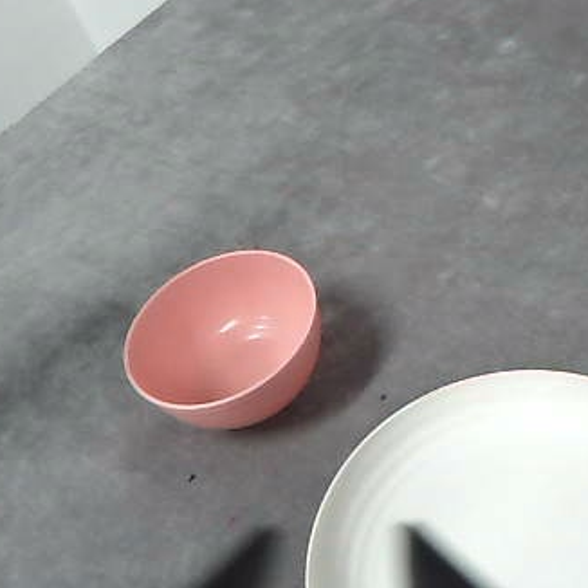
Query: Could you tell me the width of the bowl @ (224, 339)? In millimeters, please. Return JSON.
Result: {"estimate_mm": 120}
